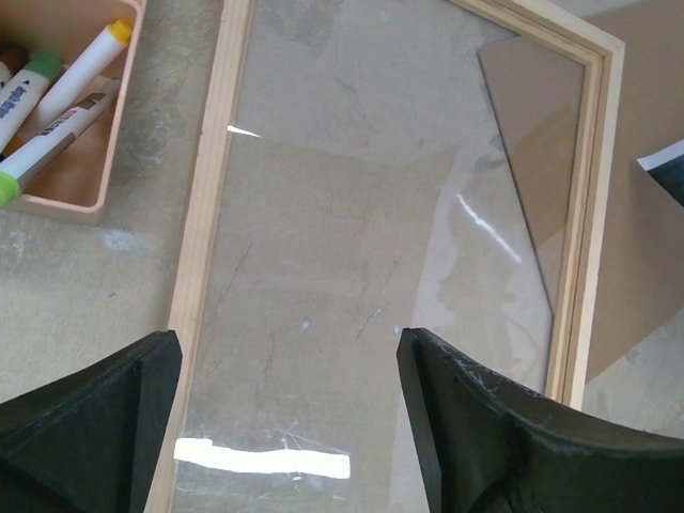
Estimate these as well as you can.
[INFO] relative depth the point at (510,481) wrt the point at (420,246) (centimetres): -26.9
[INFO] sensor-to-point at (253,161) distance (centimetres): 28.3
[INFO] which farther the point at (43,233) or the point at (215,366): point at (215,366)
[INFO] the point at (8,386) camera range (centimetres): 22.2
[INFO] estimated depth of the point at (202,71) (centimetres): 26.9
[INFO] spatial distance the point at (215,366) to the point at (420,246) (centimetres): 16.7
